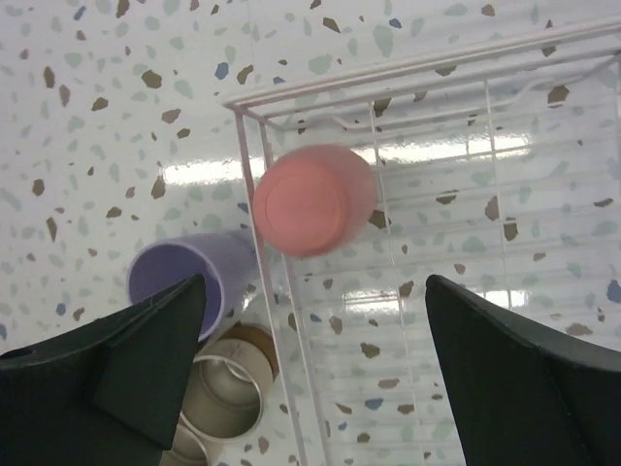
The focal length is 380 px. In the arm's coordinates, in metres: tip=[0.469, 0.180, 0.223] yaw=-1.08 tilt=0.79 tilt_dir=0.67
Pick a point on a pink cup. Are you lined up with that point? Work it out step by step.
Pink cup: at (315, 198)
Spot straight below the gripper: (356, 236)
Offset right in the picture ≈ -0.008 m
Offset up in the picture ≈ 0.034 m
Picture right, in the arm's axes = (cos(yaw), sin(yaw)) = (cos(-1.08), sin(-1.08)) = (0.471, -0.882)
Picture up, in the arm's axes = (-sin(yaw), cos(yaw)) = (0.882, 0.471)
Move = offset right × picture right + offset up × picture up = -0.008 × (0.471, -0.882) + 0.034 × (0.882, 0.471) = (0.026, 0.023) m
New position = tip + move = (0.469, 0.180) + (0.026, 0.023) = (0.495, 0.203) m
Length of the move = √(0.026² + 0.023²) = 0.035 m
Lined up (within 0.02 m)? 0.035 ≥ 0.02, so no
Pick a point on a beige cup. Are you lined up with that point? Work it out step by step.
Beige cup: at (231, 378)
Spot straight below the gripper: (356, 236)
Offset right in the picture ≈ -0.120 m
Offset up in the picture ≈ -0.141 m
Picture right, in the arm's axes = (cos(yaw), sin(yaw)) = (cos(-1.08), sin(-1.08)) = (0.471, -0.882)
Picture up, in the arm's axes = (-sin(yaw), cos(yaw)) = (0.882, 0.471)
Move = offset right × picture right + offset up × picture up = -0.120 × (0.471, -0.882) + (-0.141) × (0.882, 0.471) = (-0.181, 0.039) m
New position = tip + move = (0.469, 0.180) + (-0.181, 0.039) = (0.288, 0.219) m
Length of the move = √((-0.181)² + 0.039²) = 0.185 m
Lined up (within 0.02 m)? 0.185 ≥ 0.02, so no
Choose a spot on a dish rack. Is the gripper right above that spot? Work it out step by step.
Dish rack: at (488, 140)
Spot straight below the gripper: (356, 236)
Offset right in the picture ≈ 0.111 m
Offset up in the picture ≈ 0.084 m
Picture right, in the arm's axes = (cos(yaw), sin(yaw)) = (cos(-1.08), sin(-1.08)) = (0.471, -0.882)
Picture up, in the arm's axes = (-sin(yaw), cos(yaw)) = (0.882, 0.471)
Move = offset right × picture right + offset up × picture up = 0.111 × (0.471, -0.882) + 0.084 × (0.882, 0.471) = (0.126, -0.058) m
New position = tip + move = (0.469, 0.180) + (0.126, -0.058) = (0.595, 0.122) m
Length of the move = √(0.126² + (-0.058)²) = 0.139 m
Lined up (within 0.02 m)? 0.139 ≥ 0.02, so no
